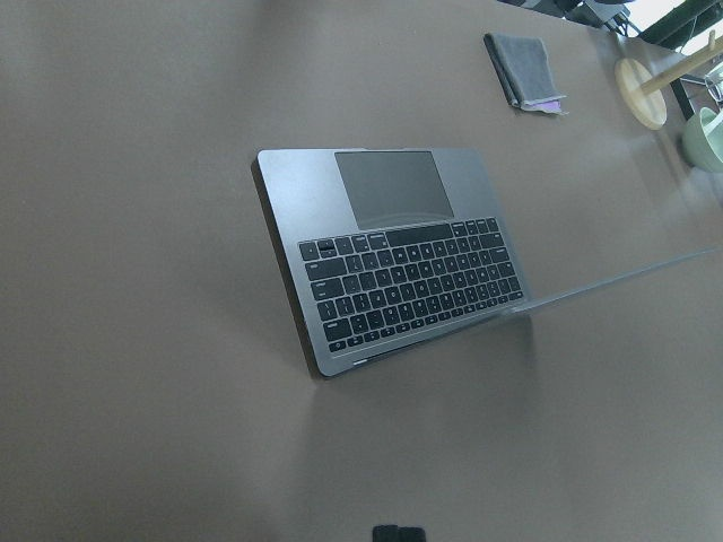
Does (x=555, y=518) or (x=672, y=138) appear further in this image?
(x=672, y=138)

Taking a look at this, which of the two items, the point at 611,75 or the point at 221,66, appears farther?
the point at 611,75

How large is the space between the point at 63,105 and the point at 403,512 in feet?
1.398

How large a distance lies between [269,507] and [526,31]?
793 millimetres

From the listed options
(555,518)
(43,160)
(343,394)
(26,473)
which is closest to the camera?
(26,473)

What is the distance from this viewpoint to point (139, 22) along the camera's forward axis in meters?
0.459

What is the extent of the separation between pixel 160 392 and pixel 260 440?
3.26 inches

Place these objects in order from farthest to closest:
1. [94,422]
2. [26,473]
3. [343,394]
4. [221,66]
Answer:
[221,66], [343,394], [94,422], [26,473]

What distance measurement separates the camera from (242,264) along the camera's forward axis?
17.25 inches

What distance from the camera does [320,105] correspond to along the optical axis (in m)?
0.543

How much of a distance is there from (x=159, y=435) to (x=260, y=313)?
4.70 inches

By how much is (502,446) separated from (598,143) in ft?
1.821

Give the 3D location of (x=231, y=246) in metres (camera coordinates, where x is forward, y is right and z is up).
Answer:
(0.438, -0.109, 0.023)

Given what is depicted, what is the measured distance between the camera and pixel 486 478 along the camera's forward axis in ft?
1.664

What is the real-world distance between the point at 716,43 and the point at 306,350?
92.6 cm

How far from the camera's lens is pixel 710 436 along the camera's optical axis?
75.3 centimetres

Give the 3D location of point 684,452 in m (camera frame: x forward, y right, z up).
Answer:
(0.705, 0.434, -0.240)

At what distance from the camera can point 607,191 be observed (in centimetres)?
81.6

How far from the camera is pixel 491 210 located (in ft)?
2.067

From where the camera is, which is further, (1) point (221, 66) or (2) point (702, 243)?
(2) point (702, 243)

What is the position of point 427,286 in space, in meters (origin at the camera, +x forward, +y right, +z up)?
(0.531, 0.066, -0.012)

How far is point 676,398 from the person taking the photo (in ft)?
2.414

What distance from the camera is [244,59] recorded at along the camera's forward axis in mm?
509
